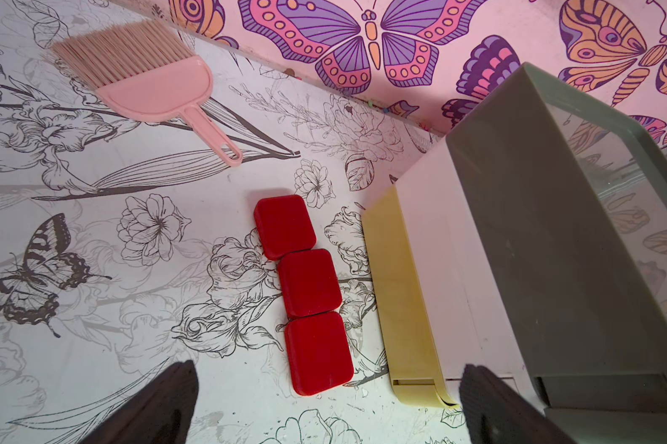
Should the operator aim the camera further right or left to frame the pink handle in the middle?
Answer: Left.
Would the test x > width / 2 evaluate to true for the pink handle?
Answer: No.
